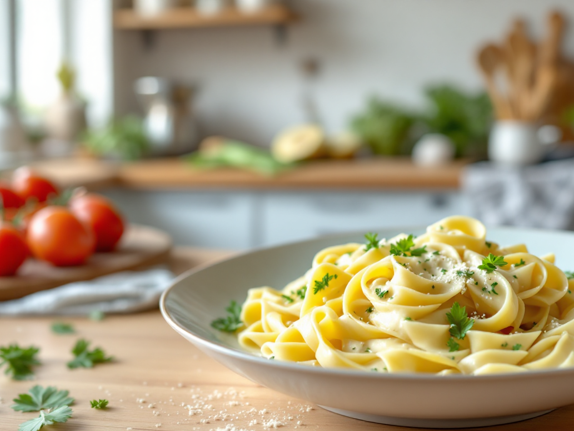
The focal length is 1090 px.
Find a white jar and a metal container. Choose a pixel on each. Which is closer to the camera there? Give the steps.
White jar: at (514, 143), depth ≈ 200.1 cm
Metal container: at (168, 115), depth ≈ 229.8 cm
Compare the depths: 200.1 < 229.8
Closer to the camera: white jar
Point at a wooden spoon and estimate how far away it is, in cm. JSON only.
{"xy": [488, 74], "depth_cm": 215.3}
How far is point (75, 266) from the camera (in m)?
1.308
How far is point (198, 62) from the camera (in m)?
2.490
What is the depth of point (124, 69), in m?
2.492
